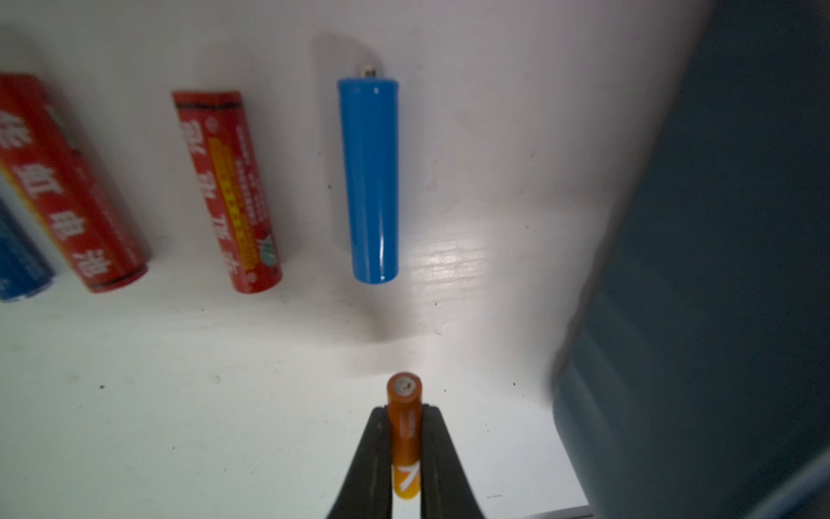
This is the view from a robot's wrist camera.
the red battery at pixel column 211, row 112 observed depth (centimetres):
6.0
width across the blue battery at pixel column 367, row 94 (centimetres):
1.3
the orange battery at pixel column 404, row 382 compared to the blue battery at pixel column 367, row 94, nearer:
blue battery
